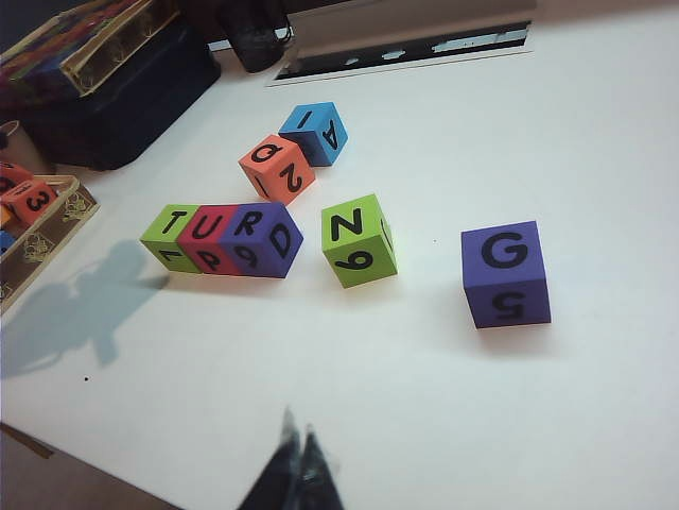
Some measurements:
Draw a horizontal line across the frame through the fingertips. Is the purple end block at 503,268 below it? no
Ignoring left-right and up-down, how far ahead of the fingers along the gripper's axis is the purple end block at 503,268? 7.9 inches
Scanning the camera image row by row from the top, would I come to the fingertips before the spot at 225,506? yes
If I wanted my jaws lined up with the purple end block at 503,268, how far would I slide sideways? 4.2 inches to the right
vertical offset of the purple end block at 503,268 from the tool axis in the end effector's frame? 3.5 inches down
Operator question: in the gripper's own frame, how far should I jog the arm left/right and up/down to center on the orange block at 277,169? 2.8 inches to the left, 4.2 inches down
